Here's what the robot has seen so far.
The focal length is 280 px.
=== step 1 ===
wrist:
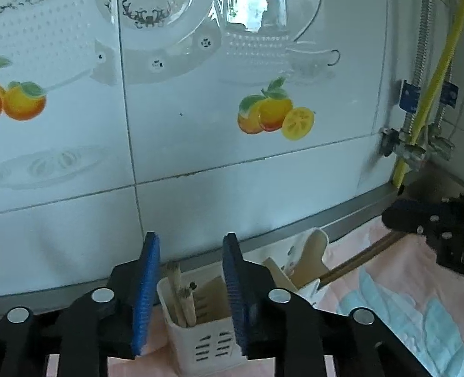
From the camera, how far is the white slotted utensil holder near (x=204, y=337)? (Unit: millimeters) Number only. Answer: 233
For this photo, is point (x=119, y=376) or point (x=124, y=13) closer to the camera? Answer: point (x=124, y=13)
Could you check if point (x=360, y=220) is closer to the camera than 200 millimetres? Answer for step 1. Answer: nope
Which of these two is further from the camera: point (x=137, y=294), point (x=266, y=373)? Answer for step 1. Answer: point (x=266, y=373)
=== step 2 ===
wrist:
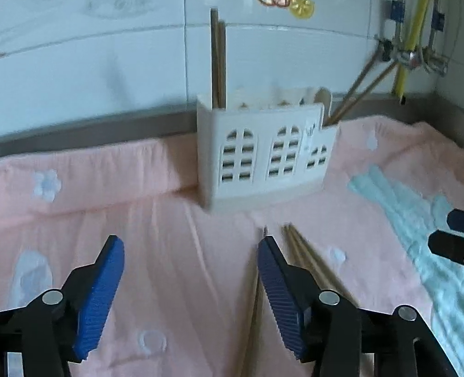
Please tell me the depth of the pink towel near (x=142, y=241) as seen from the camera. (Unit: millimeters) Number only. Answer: 318
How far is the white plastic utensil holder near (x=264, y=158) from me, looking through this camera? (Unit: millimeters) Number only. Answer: 341
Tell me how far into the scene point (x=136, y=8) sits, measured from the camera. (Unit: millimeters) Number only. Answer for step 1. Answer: 164
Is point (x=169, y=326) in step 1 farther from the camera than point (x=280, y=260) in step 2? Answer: yep
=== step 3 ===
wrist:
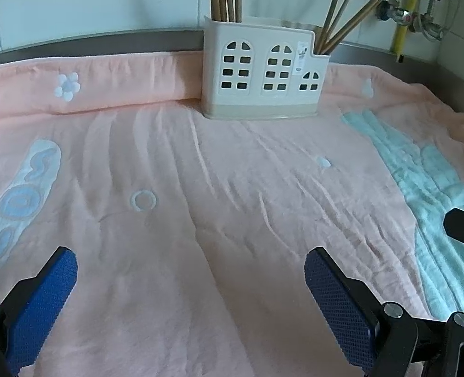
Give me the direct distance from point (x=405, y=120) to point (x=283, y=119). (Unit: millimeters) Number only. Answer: 298
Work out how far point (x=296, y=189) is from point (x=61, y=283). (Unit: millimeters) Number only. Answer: 256
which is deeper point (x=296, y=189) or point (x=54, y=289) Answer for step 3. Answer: point (x=296, y=189)
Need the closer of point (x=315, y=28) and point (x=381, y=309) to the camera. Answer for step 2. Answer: point (x=381, y=309)
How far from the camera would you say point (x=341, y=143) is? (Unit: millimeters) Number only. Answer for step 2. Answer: 473
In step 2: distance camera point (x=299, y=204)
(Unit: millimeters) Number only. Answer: 396
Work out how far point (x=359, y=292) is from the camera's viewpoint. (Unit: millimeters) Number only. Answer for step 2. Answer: 278
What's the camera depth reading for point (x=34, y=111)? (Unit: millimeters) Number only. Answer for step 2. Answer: 292
